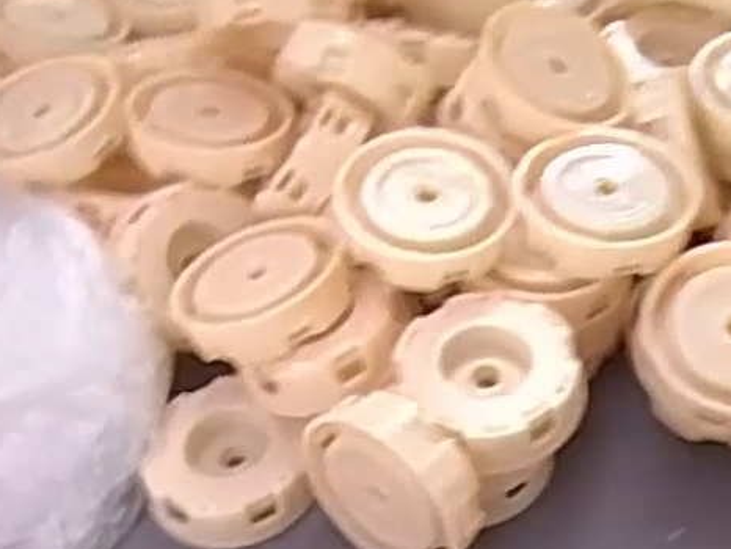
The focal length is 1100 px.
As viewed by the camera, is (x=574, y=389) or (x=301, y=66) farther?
(x=301, y=66)

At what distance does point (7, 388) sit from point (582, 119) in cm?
23.9

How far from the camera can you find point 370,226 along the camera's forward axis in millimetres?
405

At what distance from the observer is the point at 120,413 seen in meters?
0.415

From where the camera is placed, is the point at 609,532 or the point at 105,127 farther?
the point at 105,127

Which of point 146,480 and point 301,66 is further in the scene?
point 301,66

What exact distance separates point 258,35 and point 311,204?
10.7 cm

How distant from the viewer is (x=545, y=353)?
38.0 cm

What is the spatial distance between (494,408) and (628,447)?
0.074m

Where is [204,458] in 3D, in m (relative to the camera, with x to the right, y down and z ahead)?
(-0.061, 0.070, 0.423)

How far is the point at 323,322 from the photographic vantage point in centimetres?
40.3

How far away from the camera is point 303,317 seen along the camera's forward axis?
0.401m

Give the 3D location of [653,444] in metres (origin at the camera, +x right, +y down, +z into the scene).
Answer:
(0.109, 0.065, 0.408)

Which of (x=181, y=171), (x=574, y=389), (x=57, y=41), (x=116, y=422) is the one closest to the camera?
(x=574, y=389)

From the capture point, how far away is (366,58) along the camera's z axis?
1.498 ft

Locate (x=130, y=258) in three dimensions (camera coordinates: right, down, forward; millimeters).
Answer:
(-90, -6, 437)

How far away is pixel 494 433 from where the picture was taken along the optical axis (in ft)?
1.185

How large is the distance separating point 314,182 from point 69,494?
15.1 centimetres

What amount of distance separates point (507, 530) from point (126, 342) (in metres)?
0.158

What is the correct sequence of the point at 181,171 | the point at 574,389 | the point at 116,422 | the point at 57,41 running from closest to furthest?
the point at 574,389, the point at 116,422, the point at 181,171, the point at 57,41

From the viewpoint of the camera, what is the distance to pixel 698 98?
44.7cm

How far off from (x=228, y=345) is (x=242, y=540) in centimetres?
7.3

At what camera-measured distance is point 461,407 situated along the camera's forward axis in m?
0.369
